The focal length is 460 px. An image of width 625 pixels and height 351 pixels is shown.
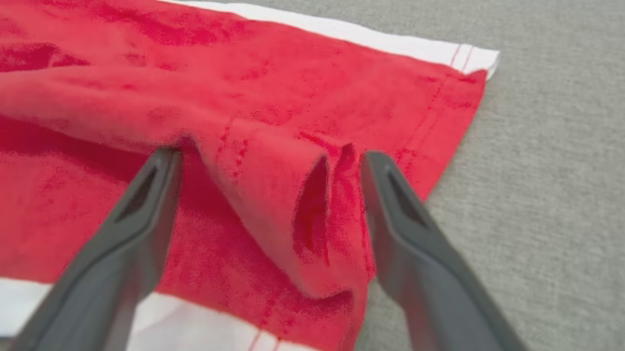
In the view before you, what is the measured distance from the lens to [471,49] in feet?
0.664

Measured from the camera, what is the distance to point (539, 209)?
6.31 inches

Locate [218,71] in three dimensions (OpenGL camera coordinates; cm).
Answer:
(-4.4, 4.9, -20.7)

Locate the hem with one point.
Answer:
(296, 199)

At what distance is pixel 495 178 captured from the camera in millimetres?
169

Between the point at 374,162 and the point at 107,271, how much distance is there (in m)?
0.057

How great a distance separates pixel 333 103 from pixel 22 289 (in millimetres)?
125

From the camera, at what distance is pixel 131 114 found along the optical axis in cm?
11.4

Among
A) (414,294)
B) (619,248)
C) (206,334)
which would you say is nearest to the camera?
(414,294)

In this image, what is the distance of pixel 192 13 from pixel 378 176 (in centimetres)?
17.7

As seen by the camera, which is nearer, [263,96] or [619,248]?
[619,248]

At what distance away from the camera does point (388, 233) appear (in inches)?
3.39

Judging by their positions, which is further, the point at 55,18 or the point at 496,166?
the point at 55,18

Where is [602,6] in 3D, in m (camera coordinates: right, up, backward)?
(0.160, 0.094, -0.255)

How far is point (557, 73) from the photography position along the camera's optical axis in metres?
0.208

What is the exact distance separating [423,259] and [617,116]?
155 millimetres

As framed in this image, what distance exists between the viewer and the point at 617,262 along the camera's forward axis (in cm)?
14.7

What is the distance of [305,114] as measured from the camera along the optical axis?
18.1cm
